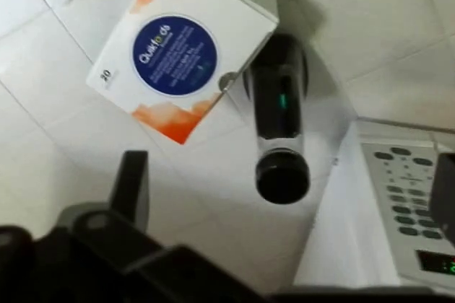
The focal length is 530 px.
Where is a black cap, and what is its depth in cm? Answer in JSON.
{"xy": [282, 171], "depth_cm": 38.4}
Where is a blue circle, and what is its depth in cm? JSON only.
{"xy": [172, 45], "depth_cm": 39.6}
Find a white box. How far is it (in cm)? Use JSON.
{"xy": [198, 23], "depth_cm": 38.5}
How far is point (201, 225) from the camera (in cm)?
69.0
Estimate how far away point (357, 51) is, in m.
0.528
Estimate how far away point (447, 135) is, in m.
0.547
